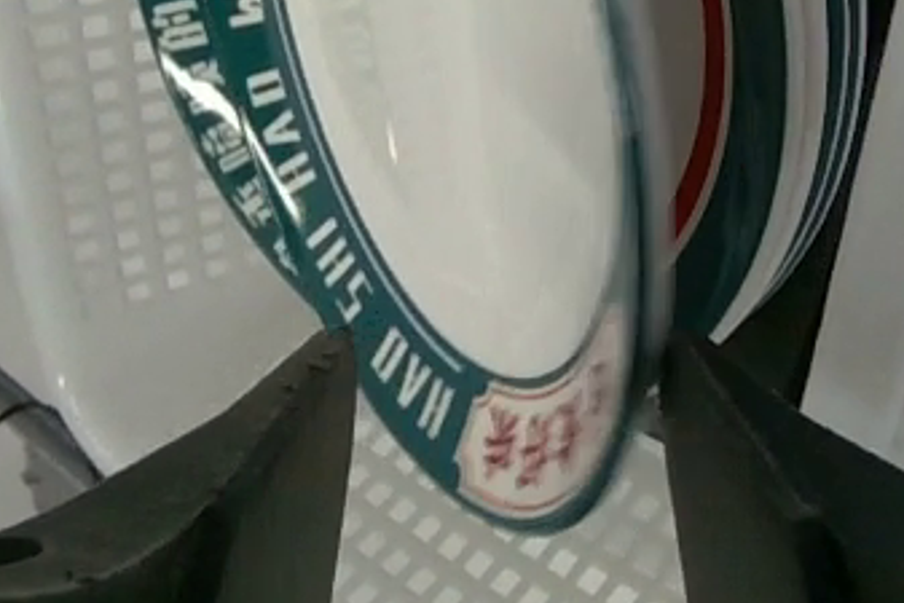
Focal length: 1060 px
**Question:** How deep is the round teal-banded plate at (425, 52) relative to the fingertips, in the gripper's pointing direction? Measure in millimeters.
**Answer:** 107

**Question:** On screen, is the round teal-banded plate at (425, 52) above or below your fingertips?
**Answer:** above

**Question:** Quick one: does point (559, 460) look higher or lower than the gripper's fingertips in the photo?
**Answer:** lower

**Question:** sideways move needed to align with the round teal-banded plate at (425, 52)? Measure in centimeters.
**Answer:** left by 2

